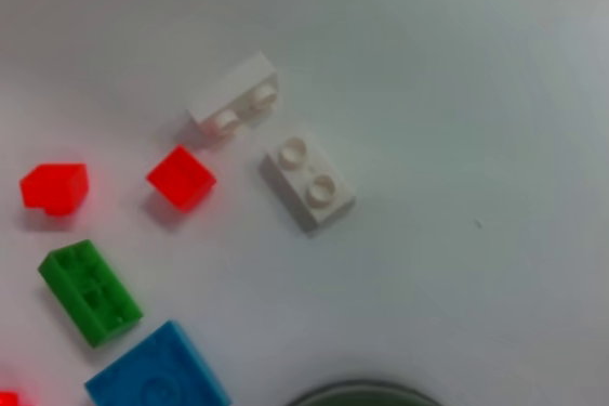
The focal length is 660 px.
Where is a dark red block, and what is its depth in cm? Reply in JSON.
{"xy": [181, 178], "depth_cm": 21.6}
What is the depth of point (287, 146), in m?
0.22
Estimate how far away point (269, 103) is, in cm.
23.2
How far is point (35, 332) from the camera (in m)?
0.22
